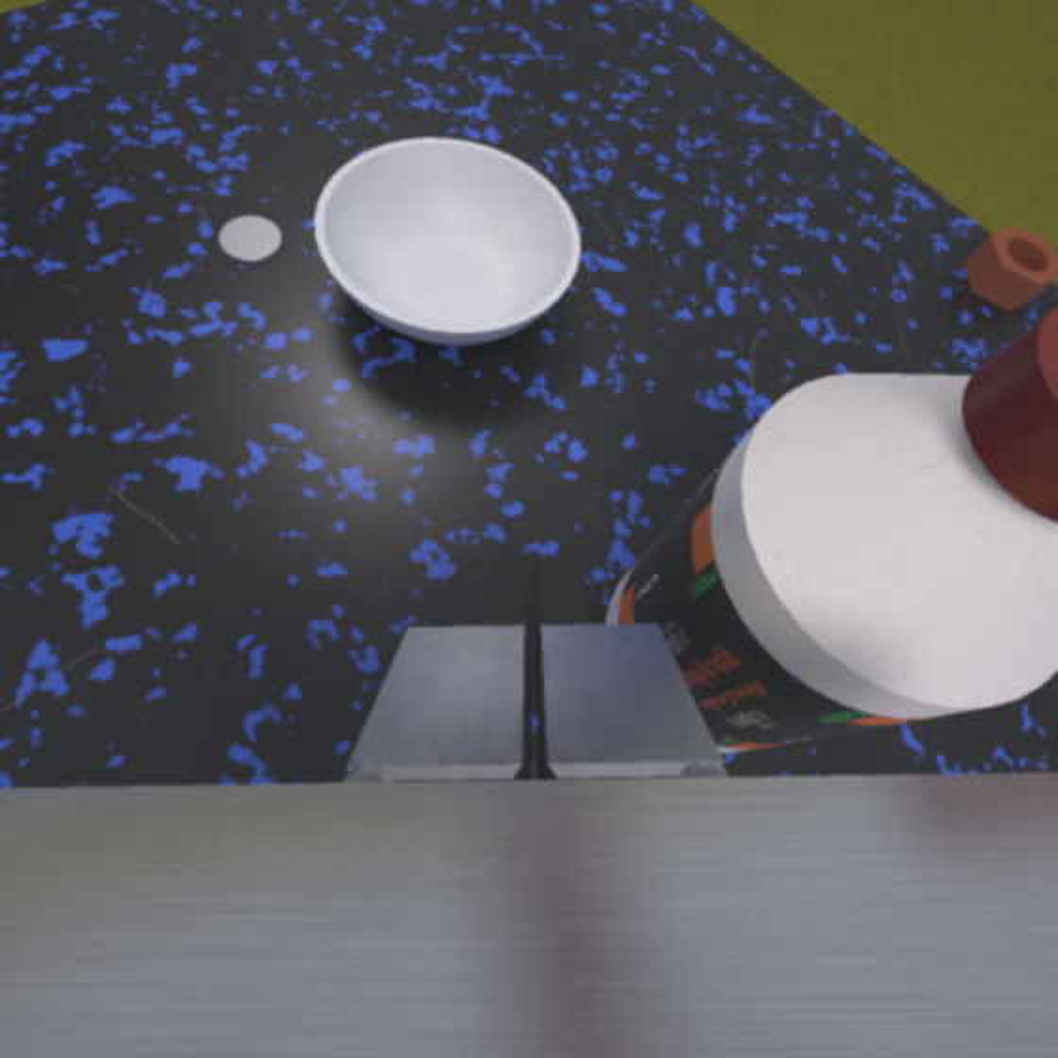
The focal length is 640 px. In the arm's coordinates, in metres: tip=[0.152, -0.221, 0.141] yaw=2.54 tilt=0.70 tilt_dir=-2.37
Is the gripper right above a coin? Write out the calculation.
Coin: pixel (250, 238)
Where the gripper would land if it went straight down: (504, 641)
Gap right in the picture ≈ -0.101 m
Gap up in the picture ≈ 0.158 m
Picture right, in the arm's axes = (cos(yaw), sin(yaw)) = (cos(2.54), sin(2.54)) = (-0.824, 0.566)
Picture up, in the arm's axes = (-sin(yaw), cos(yaw)) = (-0.566, -0.824)
Move = gap right × picture right + gap up × picture up = -0.101 × (-0.824, 0.566) + 0.158 × (-0.566, -0.824) = (-0.006, -0.187) m
Target = tip + move = (0.152, -0.221) + (-0.006, -0.187) = (0.146, -0.408) m
Length of the move = √((-0.006)² + (-0.187)²) = 0.187 m
Lined up (within 0.02 m)? 0.187 ≥ 0.02, so no
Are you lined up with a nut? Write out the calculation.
Nut: pixel (1004, 274)
Where the gripper would land if it went straight down: (504, 641)
Gap right in the picture ≈ 0.228 m
Gap up in the picture ≈ 0.171 m
Picture right, in the arm's axes = (cos(yaw), sin(yaw)) = (cos(2.54), sin(2.54)) = (-0.824, 0.566)
Picture up, in the arm's axes = (-sin(yaw), cos(yaw)) = (-0.566, -0.824)
Move = gap right × picture right + gap up × picture up = 0.228 × (-0.824, 0.566) + 0.171 × (-0.566, -0.824) = (-0.285, -0.012) m
Target = tip + move = (0.152, -0.221) + (-0.285, -0.012) = (-0.133, -0.233) m
Length of the move = √((-0.285)² + (-0.012)²) = 0.285 m
Lined up (within 0.02 m)? 0.285 ≥ 0.02, so no
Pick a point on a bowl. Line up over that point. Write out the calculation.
Bowl: pixel (446, 238)
Where the gripper would land if it went straight down: (504, 641)
Gap right in the picture ≈ -0.024 m
Gap up in the picture ≈ 0.166 m
Picture right, in the arm's axes = (cos(yaw), sin(yaw)) = (cos(2.54), sin(2.54)) = (-0.824, 0.566)
Picture up, in the arm's axes = (-sin(yaw), cos(yaw)) = (-0.566, -0.824)
Move = gap right × picture right + gap up × picture up = -0.024 × (-0.824, 0.566) + 0.166 × (-0.566, -0.824) = (-0.074, -0.150) m
Target = tip + move = (0.152, -0.221) + (-0.074, -0.150) = (0.078, -0.371) m
Length of the move = √((-0.074)² + (-0.150)²) = 0.167 m
Lined up before the move (within 0.02 m)? 0.167 ≥ 0.02, so no
